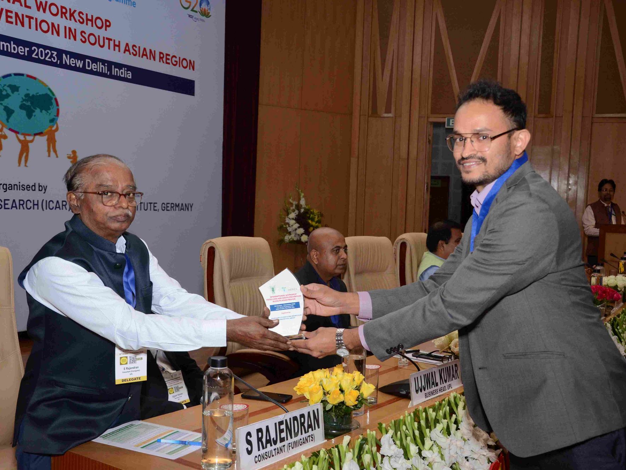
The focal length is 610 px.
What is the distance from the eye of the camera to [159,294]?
7.77 feet

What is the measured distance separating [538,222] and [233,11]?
21.2ft

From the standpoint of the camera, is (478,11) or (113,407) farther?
(478,11)

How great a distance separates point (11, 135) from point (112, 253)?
3479 millimetres

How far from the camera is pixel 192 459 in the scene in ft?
4.79

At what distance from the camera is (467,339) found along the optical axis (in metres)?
1.56

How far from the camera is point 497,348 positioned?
4.69 ft

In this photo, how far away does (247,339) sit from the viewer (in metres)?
2.04

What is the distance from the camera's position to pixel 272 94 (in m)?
8.17

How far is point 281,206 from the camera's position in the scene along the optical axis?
8376 mm

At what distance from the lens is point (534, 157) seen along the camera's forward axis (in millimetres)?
8835

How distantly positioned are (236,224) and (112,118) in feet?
7.67

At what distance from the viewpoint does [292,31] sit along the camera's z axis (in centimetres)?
833

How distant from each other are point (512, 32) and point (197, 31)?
4.70 metres

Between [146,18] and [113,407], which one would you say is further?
[146,18]

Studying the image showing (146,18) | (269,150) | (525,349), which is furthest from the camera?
(269,150)

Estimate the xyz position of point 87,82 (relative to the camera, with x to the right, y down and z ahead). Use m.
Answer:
(-2.01, -1.36, 5.40)

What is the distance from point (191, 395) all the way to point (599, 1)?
8465 millimetres

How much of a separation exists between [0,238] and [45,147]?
0.85m

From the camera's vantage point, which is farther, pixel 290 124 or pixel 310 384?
pixel 290 124

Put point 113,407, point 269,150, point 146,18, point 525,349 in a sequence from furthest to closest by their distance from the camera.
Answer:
point 269,150 > point 146,18 > point 113,407 > point 525,349

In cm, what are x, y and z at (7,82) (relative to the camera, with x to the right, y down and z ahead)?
(-243, -121, 483)

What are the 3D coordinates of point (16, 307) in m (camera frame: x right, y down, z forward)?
(-2.41, 0.59, 4.94)
